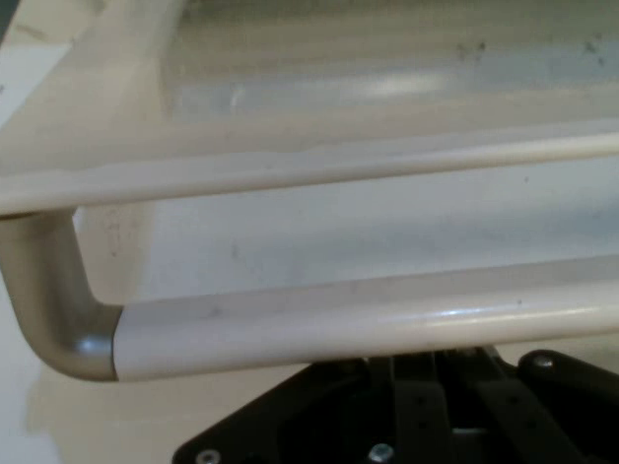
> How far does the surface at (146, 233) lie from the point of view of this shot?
31 cm
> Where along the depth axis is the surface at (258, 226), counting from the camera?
31 cm
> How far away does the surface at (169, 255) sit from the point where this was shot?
30 cm
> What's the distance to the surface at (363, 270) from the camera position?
29 cm
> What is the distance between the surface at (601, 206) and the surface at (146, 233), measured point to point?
23 cm
